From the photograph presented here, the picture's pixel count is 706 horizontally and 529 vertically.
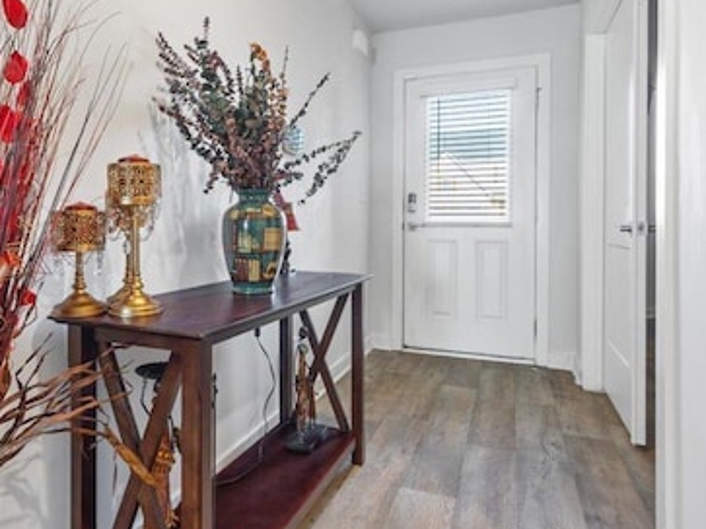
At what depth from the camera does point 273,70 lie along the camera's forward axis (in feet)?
7.24

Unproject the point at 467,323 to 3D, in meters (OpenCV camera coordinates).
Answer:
(0.81, 0.41, 3.72)

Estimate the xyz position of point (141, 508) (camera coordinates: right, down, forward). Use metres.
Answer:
(-0.53, 0.59, 1.23)

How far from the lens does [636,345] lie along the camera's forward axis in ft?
7.84

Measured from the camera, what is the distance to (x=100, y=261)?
1.29m

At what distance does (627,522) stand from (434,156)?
8.20ft

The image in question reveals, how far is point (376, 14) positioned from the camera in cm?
336

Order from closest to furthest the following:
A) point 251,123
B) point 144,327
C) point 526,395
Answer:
point 144,327, point 251,123, point 526,395

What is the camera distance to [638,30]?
2164 mm

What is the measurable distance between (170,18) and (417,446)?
1.98 metres

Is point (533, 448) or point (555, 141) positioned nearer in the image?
point (533, 448)

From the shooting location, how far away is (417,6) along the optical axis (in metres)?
3.25

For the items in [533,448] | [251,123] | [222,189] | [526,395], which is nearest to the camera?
[251,123]

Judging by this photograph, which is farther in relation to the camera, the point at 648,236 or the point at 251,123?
the point at 648,236

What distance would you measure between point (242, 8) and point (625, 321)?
2.31m

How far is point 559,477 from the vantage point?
207 cm

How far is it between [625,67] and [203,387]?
2.51 m

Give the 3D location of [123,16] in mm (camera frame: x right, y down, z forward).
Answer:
(-664, -717, 1314)

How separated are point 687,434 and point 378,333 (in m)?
2.54

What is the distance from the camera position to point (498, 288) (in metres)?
3.63

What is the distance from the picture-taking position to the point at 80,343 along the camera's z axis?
1.11 m

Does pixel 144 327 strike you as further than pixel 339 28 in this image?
No

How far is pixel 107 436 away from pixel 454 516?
4.23ft
